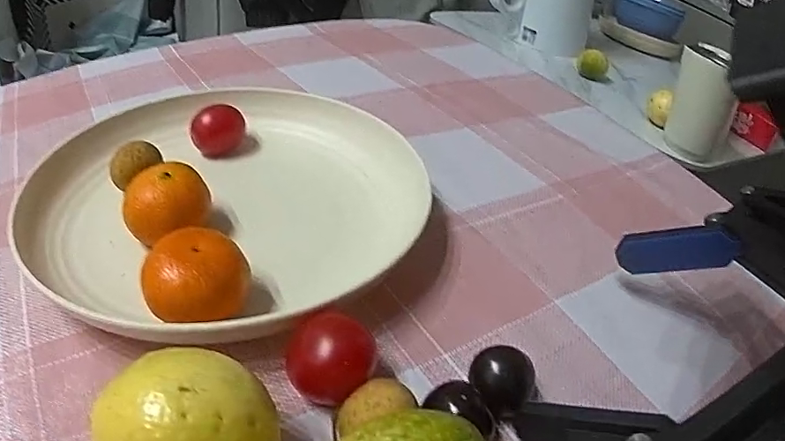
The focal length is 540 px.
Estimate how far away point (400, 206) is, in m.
0.247
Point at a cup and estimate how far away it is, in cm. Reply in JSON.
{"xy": [702, 102], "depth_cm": 47.9}
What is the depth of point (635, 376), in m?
0.195
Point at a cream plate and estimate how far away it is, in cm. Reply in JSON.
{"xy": [336, 204], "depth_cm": 26.5}
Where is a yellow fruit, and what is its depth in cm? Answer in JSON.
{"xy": [186, 430], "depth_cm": 12.6}
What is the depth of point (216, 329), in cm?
17.3
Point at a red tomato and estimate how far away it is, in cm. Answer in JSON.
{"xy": [219, 130], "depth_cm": 28.2}
